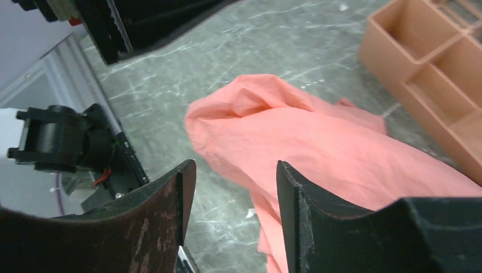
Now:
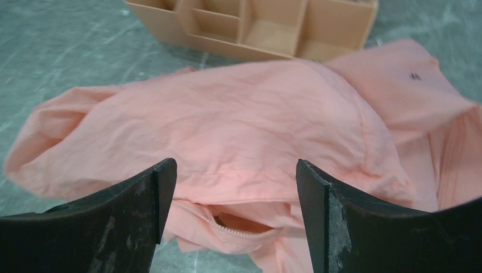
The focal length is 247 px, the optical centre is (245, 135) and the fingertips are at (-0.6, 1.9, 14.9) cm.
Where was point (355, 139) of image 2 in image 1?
out of view
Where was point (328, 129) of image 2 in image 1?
out of view
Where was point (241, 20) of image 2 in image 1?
[478, 111]
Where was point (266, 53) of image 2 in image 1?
[471, 159]
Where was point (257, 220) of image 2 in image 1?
out of view
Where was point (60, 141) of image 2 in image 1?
[237, 118]
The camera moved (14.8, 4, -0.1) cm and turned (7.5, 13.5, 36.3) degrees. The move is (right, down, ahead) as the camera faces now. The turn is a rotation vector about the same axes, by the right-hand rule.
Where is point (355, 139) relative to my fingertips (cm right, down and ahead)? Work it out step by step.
In image 1: out of view, so can't triangulate
Depth ≈ 20.6 cm
Right of the camera = (x - centre x) × depth / focal length = (355 - 245) × 20.6 / 247 = 9.2 cm
Down from the camera = (y - centre y) × depth / focal length = (139 - 135) × 20.6 / 247 = 0.3 cm
Offset = (right, down, depth) - fingertips = (9.2, 0.3, 20.6) - (-0.6, 1.9, 14.9) = (9.8, -1.6, 5.7) cm
If I closed now, would that point be between the fingertips? no
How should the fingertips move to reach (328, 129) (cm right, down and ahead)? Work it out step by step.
In image 1: out of view, so can't triangulate
Depth ≈ 21.5 cm
Right of the camera = (x - centre x) × depth / focal length = (328 - 245) × 21.5 / 247 = 7.2 cm
Down from the camera = (y - centre y) × depth / focal length = (129 - 135) × 21.5 / 247 = -0.5 cm
Offset = (right, down, depth) - fingertips = (7.2, -0.5, 21.5) - (-0.6, 1.9, 14.9) = (7.8, -2.4, 6.6) cm
If I closed now, would that point be between the fingertips? no
